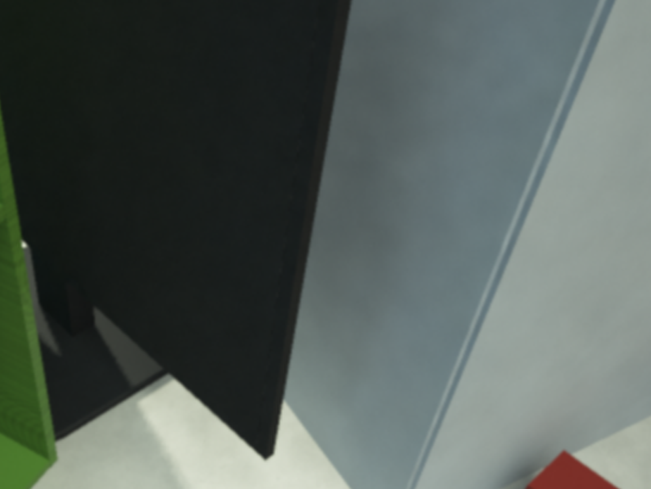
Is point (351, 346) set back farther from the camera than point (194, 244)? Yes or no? Yes.
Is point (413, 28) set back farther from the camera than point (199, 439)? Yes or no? No.
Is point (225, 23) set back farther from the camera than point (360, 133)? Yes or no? No.
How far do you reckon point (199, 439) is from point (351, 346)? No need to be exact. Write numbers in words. One hundred sixty millimetres.
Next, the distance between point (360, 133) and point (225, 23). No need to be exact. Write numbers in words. One hundred thirty-six millimetres.
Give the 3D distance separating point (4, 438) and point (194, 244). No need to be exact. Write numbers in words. Two hundred sixty-one millimetres.
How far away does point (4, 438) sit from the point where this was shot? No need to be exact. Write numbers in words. Five hundred sixty-one millimetres.
